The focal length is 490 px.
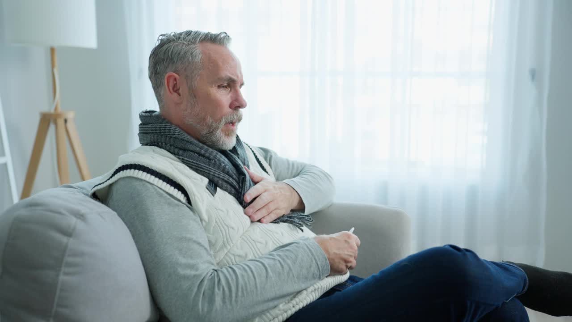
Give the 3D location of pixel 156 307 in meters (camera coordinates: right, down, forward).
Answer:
(-0.27, 0.30, 1.01)

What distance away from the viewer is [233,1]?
2.82 meters

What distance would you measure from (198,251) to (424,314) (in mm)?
487

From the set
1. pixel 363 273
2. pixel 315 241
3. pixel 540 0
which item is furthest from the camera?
pixel 540 0

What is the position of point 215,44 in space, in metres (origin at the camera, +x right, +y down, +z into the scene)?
(-0.20, -0.32, 1.35)

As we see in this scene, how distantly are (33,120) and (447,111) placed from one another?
245cm

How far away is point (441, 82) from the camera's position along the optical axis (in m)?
2.69

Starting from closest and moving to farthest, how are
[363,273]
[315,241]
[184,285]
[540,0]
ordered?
[184,285]
[315,241]
[363,273]
[540,0]

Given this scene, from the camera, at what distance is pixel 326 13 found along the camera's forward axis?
2.73 meters

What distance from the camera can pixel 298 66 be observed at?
2.83 meters

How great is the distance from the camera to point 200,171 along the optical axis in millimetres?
1250

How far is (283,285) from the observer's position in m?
1.04

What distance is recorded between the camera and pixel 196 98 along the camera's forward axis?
1316 mm

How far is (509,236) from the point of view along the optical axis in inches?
107

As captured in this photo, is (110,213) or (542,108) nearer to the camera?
(110,213)

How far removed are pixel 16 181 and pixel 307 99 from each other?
5.91 feet

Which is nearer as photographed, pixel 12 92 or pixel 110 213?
pixel 110 213

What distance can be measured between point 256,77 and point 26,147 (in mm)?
1460

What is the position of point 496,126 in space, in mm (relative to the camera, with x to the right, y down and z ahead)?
(1148, -186, 2670)

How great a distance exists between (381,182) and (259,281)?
1938 mm

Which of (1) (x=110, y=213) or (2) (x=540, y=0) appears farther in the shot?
(2) (x=540, y=0)

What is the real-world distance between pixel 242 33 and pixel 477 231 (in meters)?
1.75

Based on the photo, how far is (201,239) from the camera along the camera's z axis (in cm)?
105
